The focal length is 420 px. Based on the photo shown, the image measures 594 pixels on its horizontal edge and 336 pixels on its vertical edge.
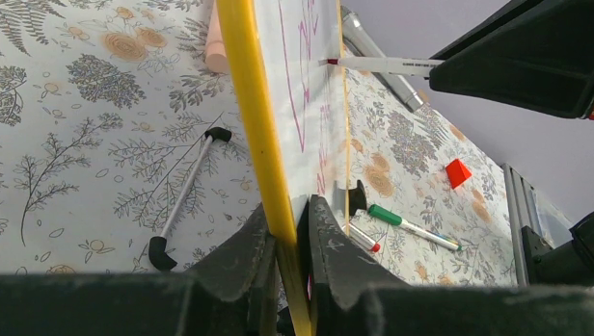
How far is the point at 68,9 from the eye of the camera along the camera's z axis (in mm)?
372

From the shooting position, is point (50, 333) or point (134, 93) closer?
point (50, 333)

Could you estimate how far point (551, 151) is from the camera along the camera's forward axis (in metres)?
0.811

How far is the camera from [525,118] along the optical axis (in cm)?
79.9

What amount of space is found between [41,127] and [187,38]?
21.8cm

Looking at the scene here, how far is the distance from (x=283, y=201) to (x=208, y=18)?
47.0cm

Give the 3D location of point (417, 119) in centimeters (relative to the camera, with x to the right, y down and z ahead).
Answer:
(20.8, -8.4, 71.4)

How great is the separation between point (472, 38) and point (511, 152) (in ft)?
2.267

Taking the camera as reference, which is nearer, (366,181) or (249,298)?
(249,298)

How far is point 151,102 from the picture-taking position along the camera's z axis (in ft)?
1.183

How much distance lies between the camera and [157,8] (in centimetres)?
45.9

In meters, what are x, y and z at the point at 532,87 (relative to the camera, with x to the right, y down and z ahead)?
(0.131, -0.045, 0.227)

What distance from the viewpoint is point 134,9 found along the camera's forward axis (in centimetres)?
43.1

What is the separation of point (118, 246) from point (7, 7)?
0.229m

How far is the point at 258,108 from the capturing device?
0.083m

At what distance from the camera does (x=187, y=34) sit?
0.461 m

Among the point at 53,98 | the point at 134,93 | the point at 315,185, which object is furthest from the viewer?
the point at 134,93

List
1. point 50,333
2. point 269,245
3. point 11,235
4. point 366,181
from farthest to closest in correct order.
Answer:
point 366,181 > point 11,235 > point 269,245 > point 50,333

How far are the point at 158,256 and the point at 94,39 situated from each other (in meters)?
0.220

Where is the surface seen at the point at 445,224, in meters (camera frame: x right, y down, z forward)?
(0.190, 0.073, 0.533)

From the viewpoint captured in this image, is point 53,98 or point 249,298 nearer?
point 249,298

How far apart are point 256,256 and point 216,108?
0.333 meters

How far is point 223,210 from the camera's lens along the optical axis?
1.086 feet
